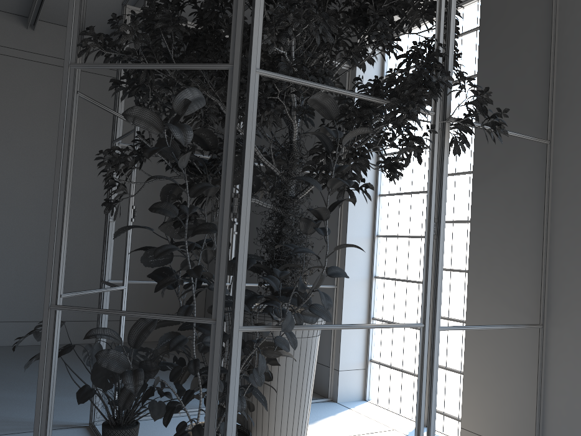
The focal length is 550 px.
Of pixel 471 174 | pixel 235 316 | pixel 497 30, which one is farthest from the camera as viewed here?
pixel 471 174

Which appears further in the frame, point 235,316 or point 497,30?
point 497,30

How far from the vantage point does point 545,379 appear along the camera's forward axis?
3.37 m

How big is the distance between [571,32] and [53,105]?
6.34 meters

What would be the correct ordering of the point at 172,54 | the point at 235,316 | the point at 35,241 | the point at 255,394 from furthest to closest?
the point at 35,241
the point at 255,394
the point at 172,54
the point at 235,316

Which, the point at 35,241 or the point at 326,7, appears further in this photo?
the point at 35,241

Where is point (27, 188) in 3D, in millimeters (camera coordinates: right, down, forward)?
(-3476, -394, 7220)

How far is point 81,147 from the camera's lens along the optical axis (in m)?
7.59

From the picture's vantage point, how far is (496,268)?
3.74 meters

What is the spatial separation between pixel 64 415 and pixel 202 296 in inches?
158

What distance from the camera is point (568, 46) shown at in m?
3.42

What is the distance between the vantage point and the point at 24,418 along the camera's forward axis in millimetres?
4375

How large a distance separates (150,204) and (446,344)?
16.1ft

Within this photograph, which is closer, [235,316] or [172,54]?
[235,316]

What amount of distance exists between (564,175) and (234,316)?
227 cm

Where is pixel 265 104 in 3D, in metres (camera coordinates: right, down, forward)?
(-0.13, -0.61, 2.98)

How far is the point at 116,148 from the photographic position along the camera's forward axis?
3.16 m

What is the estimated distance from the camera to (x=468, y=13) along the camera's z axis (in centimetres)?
490

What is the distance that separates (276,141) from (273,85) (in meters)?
0.66

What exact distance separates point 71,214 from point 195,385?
5.18m

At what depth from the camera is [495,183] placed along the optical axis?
12.5ft

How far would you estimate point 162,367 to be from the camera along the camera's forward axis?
3.26m

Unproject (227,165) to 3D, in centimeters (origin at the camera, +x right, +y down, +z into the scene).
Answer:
(-27, -22, 235)
